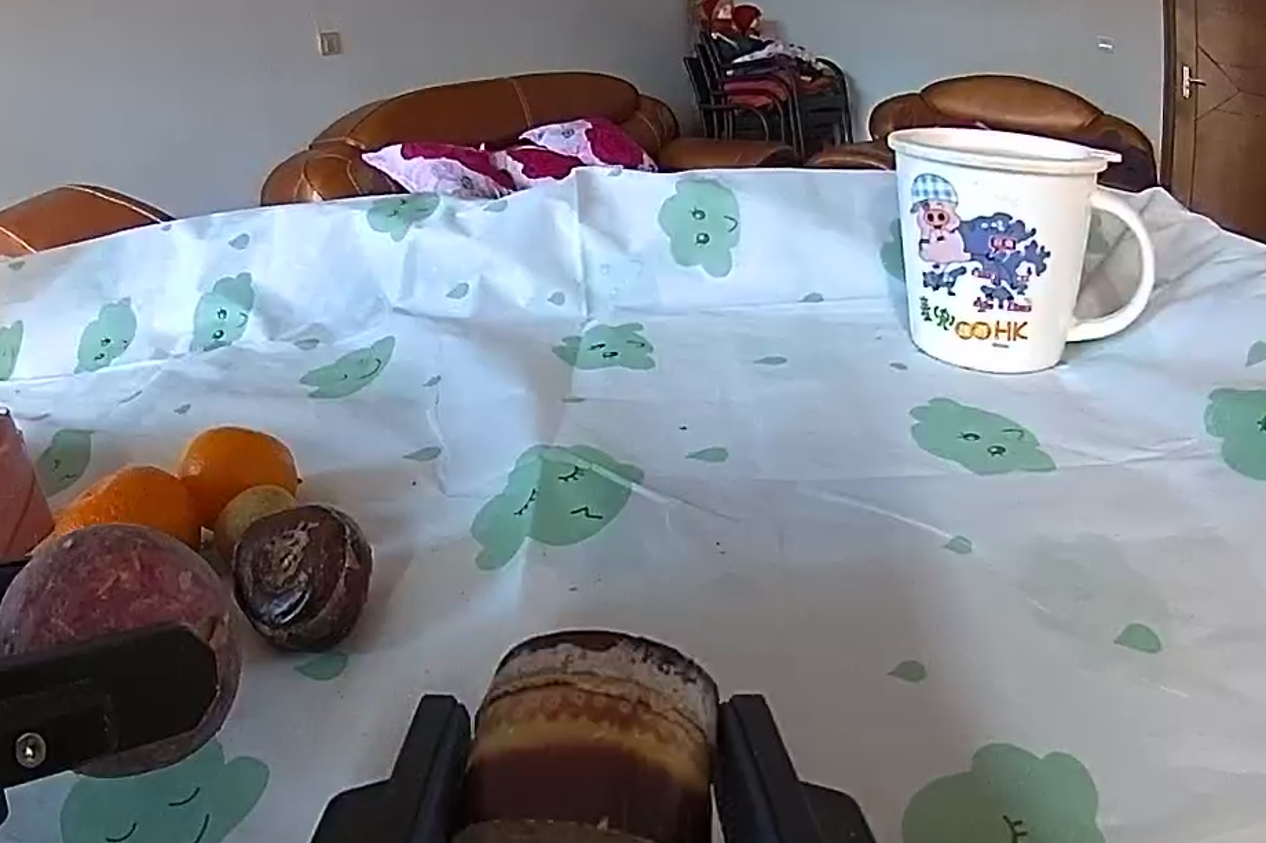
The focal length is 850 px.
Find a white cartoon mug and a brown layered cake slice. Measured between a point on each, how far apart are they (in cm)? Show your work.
White cartoon mug: pixel (991, 209), depth ≈ 29.7 cm
Brown layered cake slice: pixel (586, 799), depth ≈ 9.4 cm
Difference in the image plane ≈ 22.2 cm
Depth difference = 29.7 − 9.4 = 20.3 cm
Total distance = √(difference in the image plane² + depth difference²) = √(22.2² + 20.3²) = 30.1 cm
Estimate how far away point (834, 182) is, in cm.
44.5
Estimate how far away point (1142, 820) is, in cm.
13.2
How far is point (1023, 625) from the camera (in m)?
0.190
